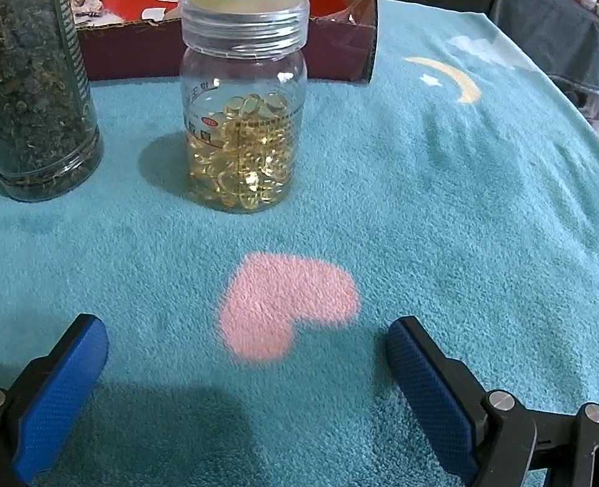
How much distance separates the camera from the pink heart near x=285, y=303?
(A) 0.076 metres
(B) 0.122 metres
(B) 0.122 metres

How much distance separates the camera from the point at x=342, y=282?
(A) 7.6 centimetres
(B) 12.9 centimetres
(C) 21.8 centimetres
(B) 12.9 centimetres

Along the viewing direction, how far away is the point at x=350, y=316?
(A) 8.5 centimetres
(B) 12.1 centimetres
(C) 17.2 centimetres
(B) 12.1 centimetres

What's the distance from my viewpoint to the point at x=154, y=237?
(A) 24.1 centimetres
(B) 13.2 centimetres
(B) 13.2 centimetres

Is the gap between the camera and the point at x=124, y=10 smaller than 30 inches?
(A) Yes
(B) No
(A) Yes

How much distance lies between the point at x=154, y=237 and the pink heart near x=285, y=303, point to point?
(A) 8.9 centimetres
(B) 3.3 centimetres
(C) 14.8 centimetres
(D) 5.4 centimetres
(D) 5.4 centimetres

